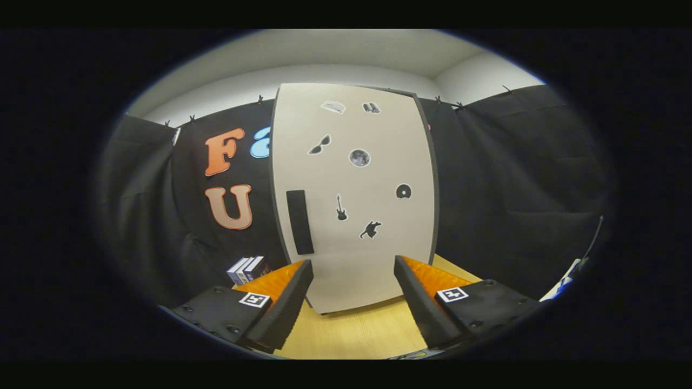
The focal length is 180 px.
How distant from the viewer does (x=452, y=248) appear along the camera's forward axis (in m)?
1.059

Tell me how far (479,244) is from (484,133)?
0.917 metres

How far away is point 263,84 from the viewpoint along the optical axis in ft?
3.382

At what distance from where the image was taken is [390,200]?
15.00 inches

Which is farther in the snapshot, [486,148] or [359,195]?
[486,148]

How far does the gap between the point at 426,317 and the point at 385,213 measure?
32.1 centimetres

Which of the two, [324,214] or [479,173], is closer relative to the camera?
[324,214]

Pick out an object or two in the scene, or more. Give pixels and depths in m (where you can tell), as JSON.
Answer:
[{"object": "light wooden table", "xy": [357, 332]}, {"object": "tall pale cabinet", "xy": [354, 200], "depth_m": 0.367}, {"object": "dark vertical handle", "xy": [300, 221], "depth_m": 0.317}]

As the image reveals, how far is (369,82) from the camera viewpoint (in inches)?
46.86

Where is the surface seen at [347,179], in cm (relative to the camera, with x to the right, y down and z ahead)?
(-0.5, -5.1, 35.9)

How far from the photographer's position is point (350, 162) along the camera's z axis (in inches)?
14.06

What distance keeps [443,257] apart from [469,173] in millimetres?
706

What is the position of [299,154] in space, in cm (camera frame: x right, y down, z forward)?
(-10.2, -10.9, 33.8)

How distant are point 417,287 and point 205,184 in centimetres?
117.8

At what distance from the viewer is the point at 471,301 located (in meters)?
0.058

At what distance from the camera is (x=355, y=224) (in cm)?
37.3

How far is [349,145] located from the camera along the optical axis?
0.354 metres
